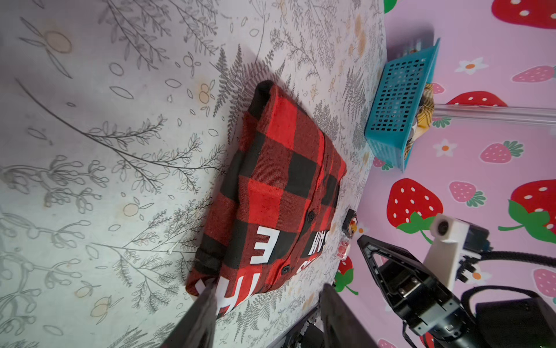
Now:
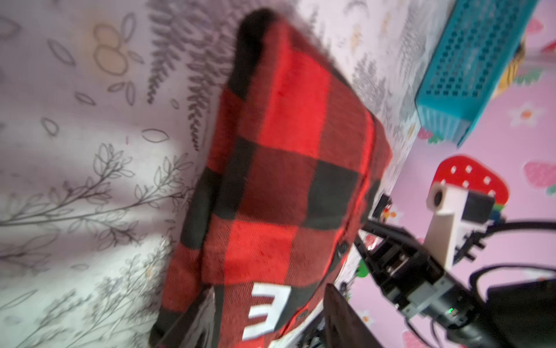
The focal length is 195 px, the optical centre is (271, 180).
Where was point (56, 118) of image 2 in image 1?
[182, 119]
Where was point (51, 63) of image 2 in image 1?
[186, 97]
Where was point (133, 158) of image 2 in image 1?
[202, 142]
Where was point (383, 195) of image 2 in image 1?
[350, 209]
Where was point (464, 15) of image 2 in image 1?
[389, 80]
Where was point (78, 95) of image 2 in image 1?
[190, 110]
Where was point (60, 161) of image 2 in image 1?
[178, 138]
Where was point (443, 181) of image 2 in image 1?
[396, 199]
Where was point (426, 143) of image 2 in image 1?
[381, 169]
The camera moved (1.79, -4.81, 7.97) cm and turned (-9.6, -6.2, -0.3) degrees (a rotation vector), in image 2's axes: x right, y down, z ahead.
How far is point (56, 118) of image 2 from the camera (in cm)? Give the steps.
In image 1: (182, 119)
Lens distortion: small
Without the rotation = (182, 119) rotated by (9.6, 6.2, 0.3) degrees = (202, 84)
Disparity in x = 202 - 56 = 146 px
Pixels from centre = 202 - 271 = -69 px
Depth = (focal length × move right - pixels from centre × move ahead) / disparity = (195 × 1.79 - (-69) × 7.97) / 146 = (349.05 - (-549.93)) / 146 = 898.98 / 146 = 6.2 cm
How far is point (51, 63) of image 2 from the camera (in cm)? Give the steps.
In image 1: (186, 97)
Lens distortion: small, but non-square pixels can throw off triangulation
Depth ≈ 5.8 cm
